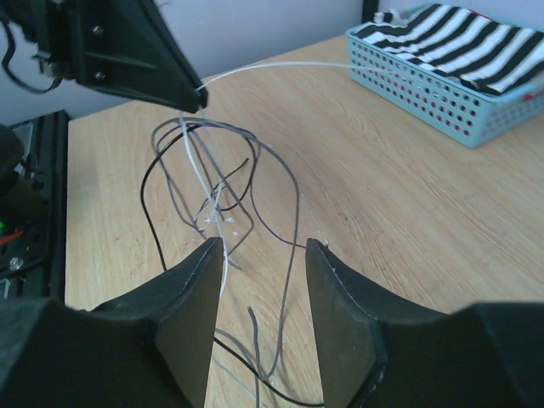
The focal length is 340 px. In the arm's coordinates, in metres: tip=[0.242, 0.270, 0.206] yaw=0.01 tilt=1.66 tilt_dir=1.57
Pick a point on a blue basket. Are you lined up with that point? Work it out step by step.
Blue basket: pixel (473, 118)
Where the gripper would land if it went straight down: (298, 384)
Error right in the image ≈ 0.243 m
Error up in the image ≈ 0.289 m
Image right, in the arm's axes = (cos(yaw), sin(yaw)) = (cos(0.01), sin(0.01)) = (1.000, 0.010)
Image up, in the arm's axes = (-sin(yaw), cos(yaw)) = (-0.010, 1.000)
Move = error right × image right + error up × image up = 0.243 × (1.000, 0.010) + 0.289 × (-0.010, 1.000) = (0.240, 0.291) m
New position = tip + move = (0.242, 0.270) + (0.240, 0.291) = (0.482, 0.561) m
Distance to move = √(0.240² + 0.291²) = 0.377 m
Lined up (within 0.02 m)? 0.377 ≥ 0.02, so no
